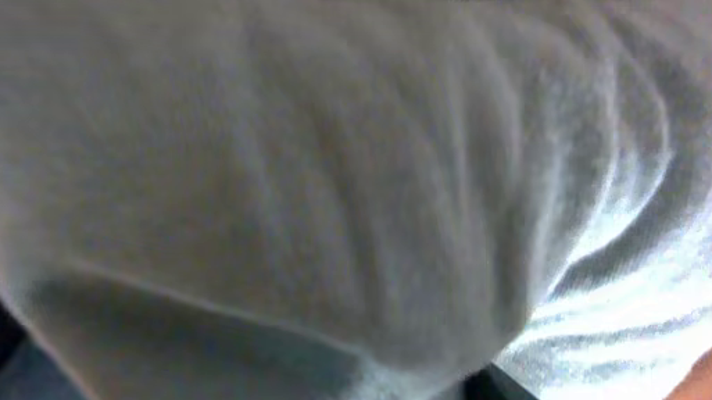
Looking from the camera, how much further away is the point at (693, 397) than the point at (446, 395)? 19.2 in.
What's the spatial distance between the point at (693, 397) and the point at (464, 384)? 26.6 in.
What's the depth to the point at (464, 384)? 3.5 in.
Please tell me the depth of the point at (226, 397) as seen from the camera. 2.8 in.
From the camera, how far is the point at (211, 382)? 2.8 in.
